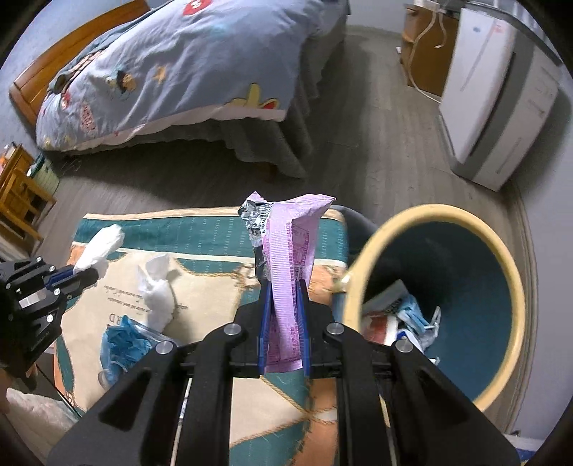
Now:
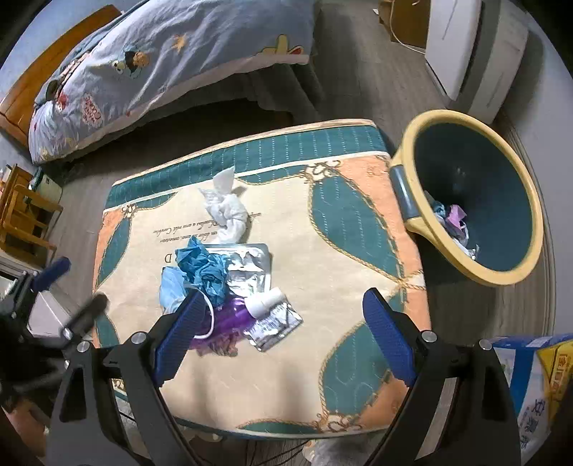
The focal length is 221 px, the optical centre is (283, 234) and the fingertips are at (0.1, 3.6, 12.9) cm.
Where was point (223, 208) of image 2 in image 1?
[151, 297]
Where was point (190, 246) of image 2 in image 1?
[121, 324]
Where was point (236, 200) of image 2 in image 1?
[166, 289]
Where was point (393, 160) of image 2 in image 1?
[347, 273]
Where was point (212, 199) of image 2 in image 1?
[143, 286]
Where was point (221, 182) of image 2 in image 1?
[155, 266]
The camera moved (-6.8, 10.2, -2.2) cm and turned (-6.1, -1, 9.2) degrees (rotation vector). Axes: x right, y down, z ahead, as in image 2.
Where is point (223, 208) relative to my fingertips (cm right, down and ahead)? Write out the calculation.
In image 1: (151, 297)
Lens distortion: too large to triangulate
Estimated depth ≈ 24.6 cm
Right of the camera ≈ -6.9 cm
Down from the camera ≈ -3.0 cm
Offset = (right, down, depth) - fingertips = (-6.9, -3.0, 24.6) - (0.1, 3.6, 12.9) = (-7.0, -6.6, 11.7) cm
Between the fingers? no
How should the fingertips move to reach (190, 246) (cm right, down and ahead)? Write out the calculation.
In image 1: (121, 324)
Lens distortion: too large to triangulate
Estimated depth ≈ 23.2 cm
Right of the camera ≈ -10.4 cm
Down from the camera ≈ 1.3 cm
Offset = (right, down, depth) - fingertips = (-10.4, 1.3, 23.2) - (0.1, 3.6, 12.9) = (-10.5, -2.3, 10.3) cm
Between the fingers? no
